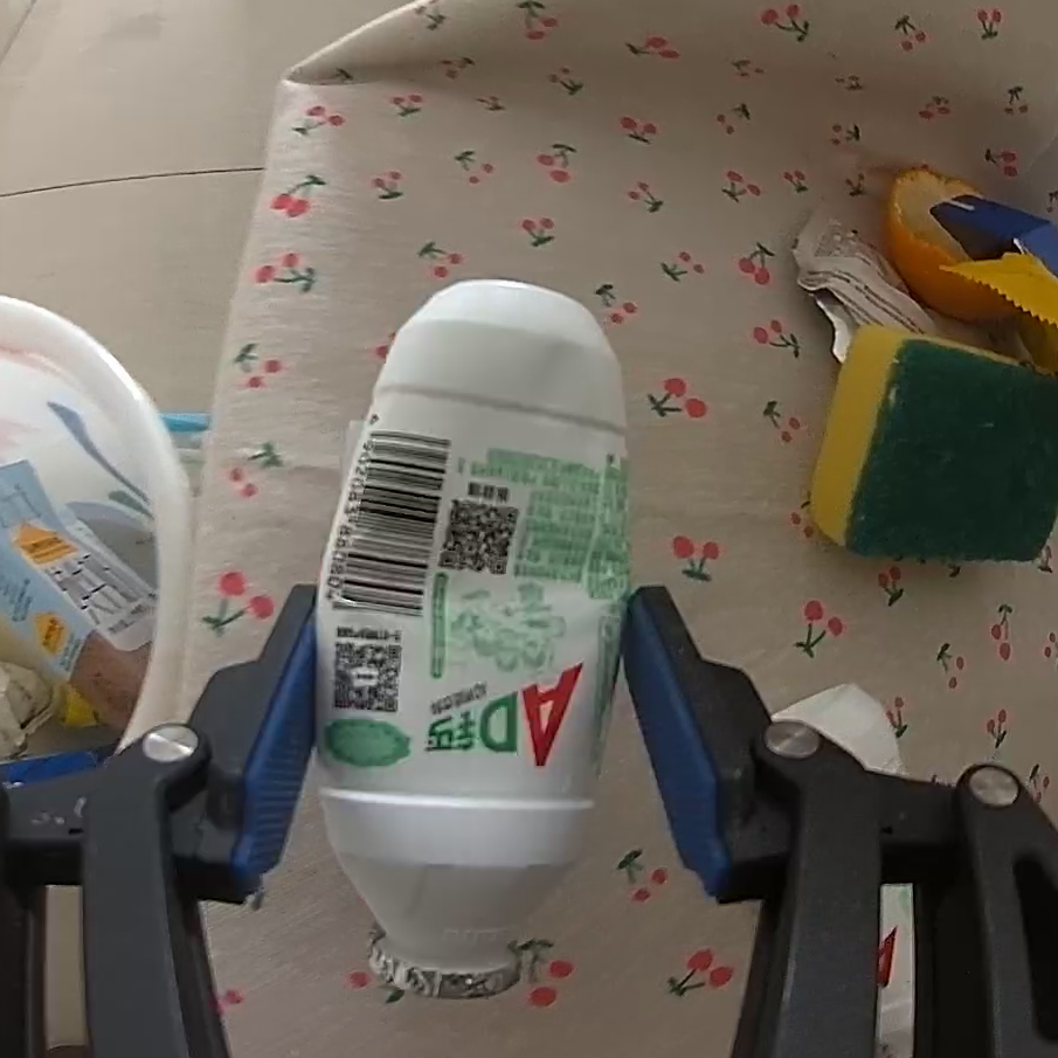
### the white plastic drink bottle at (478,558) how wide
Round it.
2 inches

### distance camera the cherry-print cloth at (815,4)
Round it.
7 inches

